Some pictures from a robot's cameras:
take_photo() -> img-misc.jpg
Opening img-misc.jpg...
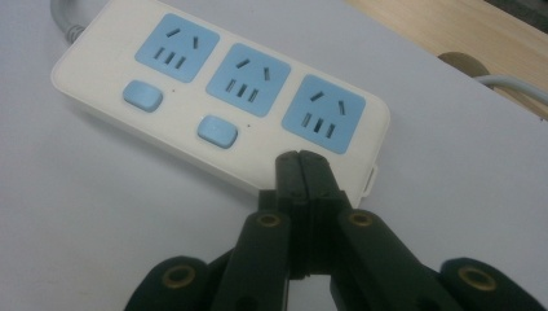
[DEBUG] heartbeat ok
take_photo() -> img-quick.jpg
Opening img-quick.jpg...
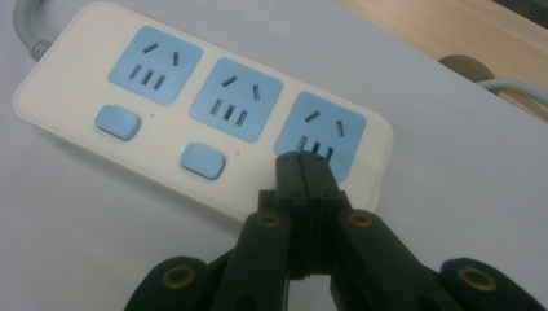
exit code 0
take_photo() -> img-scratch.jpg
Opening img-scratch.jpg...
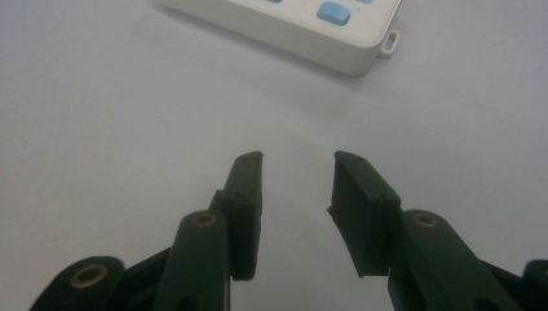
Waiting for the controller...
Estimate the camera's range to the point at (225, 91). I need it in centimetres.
It's roughly 18.5 centimeters from the lens.
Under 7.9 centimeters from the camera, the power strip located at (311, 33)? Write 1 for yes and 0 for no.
0
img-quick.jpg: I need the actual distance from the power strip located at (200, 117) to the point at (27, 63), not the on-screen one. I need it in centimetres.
I'd say 12.0 centimeters.
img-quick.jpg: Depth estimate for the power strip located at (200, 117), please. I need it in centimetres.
Approximately 12.7 centimeters.
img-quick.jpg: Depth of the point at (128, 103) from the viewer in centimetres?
Looks like 12.7 centimeters.
